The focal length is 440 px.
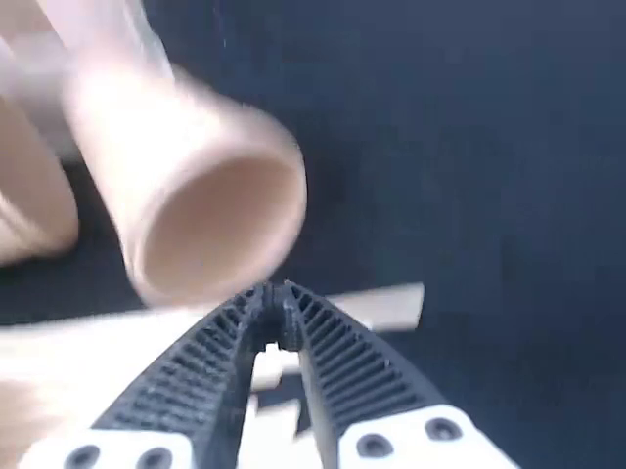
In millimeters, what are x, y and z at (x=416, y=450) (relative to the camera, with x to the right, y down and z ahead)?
(18, 36, 73)

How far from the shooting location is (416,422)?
7.7cm

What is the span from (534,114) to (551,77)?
3.3 centimetres

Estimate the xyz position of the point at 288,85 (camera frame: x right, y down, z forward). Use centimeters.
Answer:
(-1.1, -8.2, 25.5)

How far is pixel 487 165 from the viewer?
0.747 feet

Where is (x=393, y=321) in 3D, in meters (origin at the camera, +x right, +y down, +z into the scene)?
(0.036, 0.039, 0.186)

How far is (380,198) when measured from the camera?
217 mm

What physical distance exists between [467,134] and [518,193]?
0.140 ft

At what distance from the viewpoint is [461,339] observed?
0.601ft

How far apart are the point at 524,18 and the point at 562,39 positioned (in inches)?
1.09

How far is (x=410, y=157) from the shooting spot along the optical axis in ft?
0.754

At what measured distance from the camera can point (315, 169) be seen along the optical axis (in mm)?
226

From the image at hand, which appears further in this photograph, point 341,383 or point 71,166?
point 71,166

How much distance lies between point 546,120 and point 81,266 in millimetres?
246

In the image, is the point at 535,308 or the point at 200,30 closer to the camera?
the point at 535,308

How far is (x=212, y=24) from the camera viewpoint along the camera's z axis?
28.1cm

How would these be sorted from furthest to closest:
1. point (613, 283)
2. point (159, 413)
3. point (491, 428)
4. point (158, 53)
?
point (158, 53) > point (613, 283) > point (491, 428) > point (159, 413)

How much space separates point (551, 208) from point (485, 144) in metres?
0.046

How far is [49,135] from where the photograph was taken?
227 millimetres

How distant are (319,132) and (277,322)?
139 millimetres

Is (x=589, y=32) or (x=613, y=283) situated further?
(x=589, y=32)

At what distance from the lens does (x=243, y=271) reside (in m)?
0.195

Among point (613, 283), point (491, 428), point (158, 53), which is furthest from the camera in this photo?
point (158, 53)
